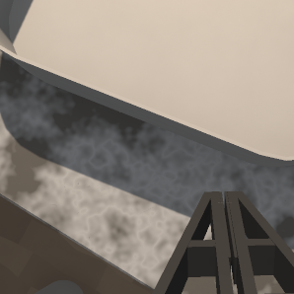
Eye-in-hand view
<question>Find the depth of the bin seen at [198, 27]. Answer in m.</question>
<answer>around 0.43 m</answer>
<question>From the camera, how far is the spot at pixel [73, 187]? Answer in m.</question>
<answer>around 0.43 m</answer>
<question>From this vantage point, how far off is the spot at pixel [176, 142]? Answer in m.</question>
<answer>around 0.42 m</answer>
<question>Let me check the distance from the bin seen at [198, 27] to the spot at pixel [118, 134]. Answer in m.</question>
<answer>around 0.11 m</answer>
<question>Given 0.19 m, is the spot at pixel [149, 45] nearer the camera than that?</question>
<answer>nope</answer>
<question>How far is the spot at pixel [118, 134] from me, looking through this camera? Answer in m.</question>
<answer>around 0.43 m</answer>
